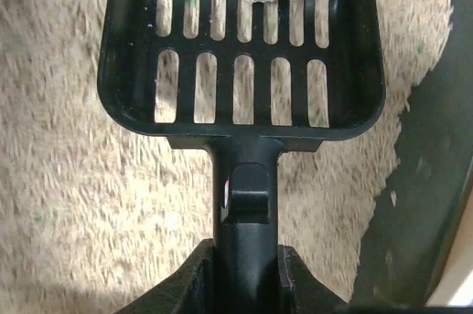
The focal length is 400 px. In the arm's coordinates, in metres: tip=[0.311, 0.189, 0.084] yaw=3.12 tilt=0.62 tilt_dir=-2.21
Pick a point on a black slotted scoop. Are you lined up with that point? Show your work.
Black slotted scoop: at (245, 146)
Spot straight below the gripper: (208, 196)
Gap right in the image: about -0.001 m
Gap up in the image: about 0.041 m
Image right, in the arm's axes = (cos(yaw), sin(yaw)) = (cos(3.12), sin(3.12)) = (-1.000, 0.022)
Image up, in the arm's axes = (-sin(yaw), cos(yaw)) = (-0.022, -1.000)
Move = gap right * image right + gap up * image up = -0.001 * (-1.000, 0.022) + 0.041 * (-0.022, -1.000) = (0.000, -0.041) m
Goal = tip + move = (0.311, 0.189) + (0.000, -0.041) = (0.311, 0.148) m
Distance to move = sqrt(0.000^2 + (-0.041)^2) = 0.041 m
Lined up (within 0.02 m)? 0.041 >= 0.02, so no
